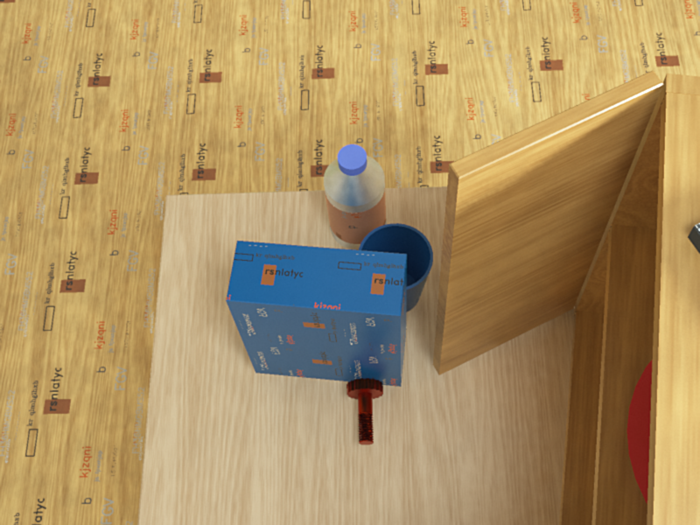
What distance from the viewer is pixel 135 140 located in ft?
6.721

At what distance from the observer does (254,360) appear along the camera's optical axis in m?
1.016

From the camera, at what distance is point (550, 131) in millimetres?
681

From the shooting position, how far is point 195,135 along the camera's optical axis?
6.715 feet

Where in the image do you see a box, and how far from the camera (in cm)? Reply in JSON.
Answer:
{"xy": [320, 311], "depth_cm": 87.3}

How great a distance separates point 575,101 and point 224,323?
3.957 feet

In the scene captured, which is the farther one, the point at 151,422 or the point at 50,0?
the point at 50,0

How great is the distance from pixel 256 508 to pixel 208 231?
33.0cm

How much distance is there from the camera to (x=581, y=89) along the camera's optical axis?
2048 millimetres

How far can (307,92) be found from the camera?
2.080 m

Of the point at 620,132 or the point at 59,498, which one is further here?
the point at 59,498

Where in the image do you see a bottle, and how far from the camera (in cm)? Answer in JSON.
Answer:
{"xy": [354, 196], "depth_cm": 101.5}

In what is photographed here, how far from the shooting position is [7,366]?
1840 millimetres

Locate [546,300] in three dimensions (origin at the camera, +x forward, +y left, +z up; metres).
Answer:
(0.995, -0.202, -0.039)

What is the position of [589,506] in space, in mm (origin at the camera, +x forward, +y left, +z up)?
(960, -237, -242)

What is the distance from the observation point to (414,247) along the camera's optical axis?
41.08 inches

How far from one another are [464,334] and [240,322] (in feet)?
0.730

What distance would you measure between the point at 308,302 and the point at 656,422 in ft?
1.201

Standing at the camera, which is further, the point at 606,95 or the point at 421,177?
the point at 421,177
